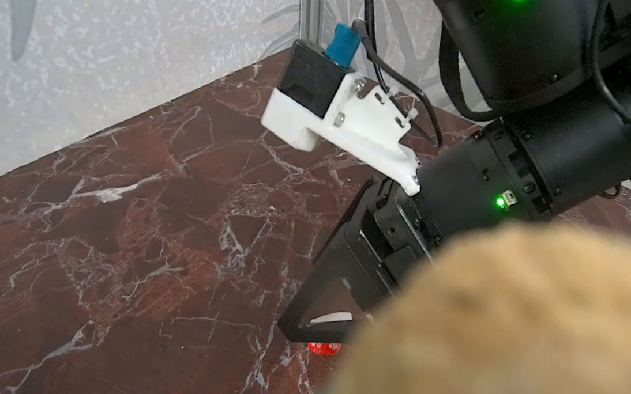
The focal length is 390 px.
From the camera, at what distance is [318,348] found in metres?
0.311

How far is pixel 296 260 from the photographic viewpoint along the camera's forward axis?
379mm

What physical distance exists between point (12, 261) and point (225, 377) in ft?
0.721

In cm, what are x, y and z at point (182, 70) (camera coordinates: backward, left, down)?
(-60.4, 19.0, -17.0)

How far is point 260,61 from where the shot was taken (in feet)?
2.246

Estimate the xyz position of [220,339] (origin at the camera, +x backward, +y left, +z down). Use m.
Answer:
(-0.314, 0.075, 0.109)

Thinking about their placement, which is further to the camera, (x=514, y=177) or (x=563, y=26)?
(x=514, y=177)

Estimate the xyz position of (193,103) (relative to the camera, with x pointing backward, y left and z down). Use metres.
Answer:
(-0.573, 0.167, -0.119)

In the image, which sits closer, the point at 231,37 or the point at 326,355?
the point at 326,355

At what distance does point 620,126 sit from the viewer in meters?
0.159

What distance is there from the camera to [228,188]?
44.9 centimetres

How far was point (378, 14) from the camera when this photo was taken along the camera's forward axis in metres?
0.707

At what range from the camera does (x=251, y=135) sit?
52.9 cm

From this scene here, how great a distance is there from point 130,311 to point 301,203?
194 mm

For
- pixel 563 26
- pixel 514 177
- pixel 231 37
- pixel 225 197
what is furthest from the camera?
pixel 231 37

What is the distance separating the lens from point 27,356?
29.8cm

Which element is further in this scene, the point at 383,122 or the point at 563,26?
the point at 383,122

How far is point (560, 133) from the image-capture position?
168 millimetres

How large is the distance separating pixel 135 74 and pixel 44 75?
0.106m

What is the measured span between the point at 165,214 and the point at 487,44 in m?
0.348

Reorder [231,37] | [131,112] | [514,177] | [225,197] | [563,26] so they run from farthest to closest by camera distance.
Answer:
1. [231,37]
2. [131,112]
3. [225,197]
4. [514,177]
5. [563,26]

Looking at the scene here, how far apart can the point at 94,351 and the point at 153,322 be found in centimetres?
4.3

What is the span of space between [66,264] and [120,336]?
9.4 centimetres
